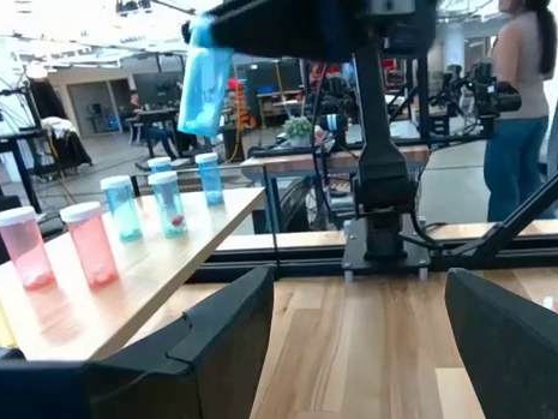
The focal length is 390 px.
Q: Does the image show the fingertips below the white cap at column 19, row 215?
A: Yes.
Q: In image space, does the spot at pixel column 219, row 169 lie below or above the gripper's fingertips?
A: In the image, the spot at pixel column 219, row 169 is above the gripper's fingertips.
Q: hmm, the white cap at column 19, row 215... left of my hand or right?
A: For the white cap at column 19, row 215, it's left.
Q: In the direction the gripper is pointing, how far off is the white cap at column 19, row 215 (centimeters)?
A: Looks like 17.6 cm.
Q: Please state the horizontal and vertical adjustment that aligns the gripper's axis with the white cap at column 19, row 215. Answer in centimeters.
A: You'd move 24.6 cm to the left and 4.1 cm down.
